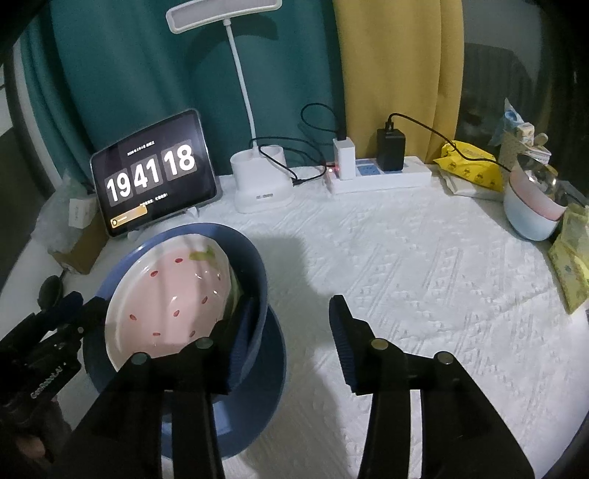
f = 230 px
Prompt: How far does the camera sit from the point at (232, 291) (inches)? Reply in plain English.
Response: The distance between the lens and the point at (232, 291) is 4.9 in.

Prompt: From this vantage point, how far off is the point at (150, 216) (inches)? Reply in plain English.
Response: Along the camera's viewing axis, the point at (150, 216) is 13.9 in out.

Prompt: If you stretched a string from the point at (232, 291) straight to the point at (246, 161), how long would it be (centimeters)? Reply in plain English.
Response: The direct distance between the point at (232, 291) and the point at (246, 161) works out to 26.8 cm.

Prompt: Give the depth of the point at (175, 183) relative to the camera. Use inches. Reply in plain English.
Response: The point at (175, 183) has a depth from the camera of 13.9 in.

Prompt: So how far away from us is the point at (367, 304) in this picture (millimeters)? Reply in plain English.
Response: The camera sees the point at (367, 304) at a depth of 217 mm.

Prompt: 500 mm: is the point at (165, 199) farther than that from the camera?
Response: no

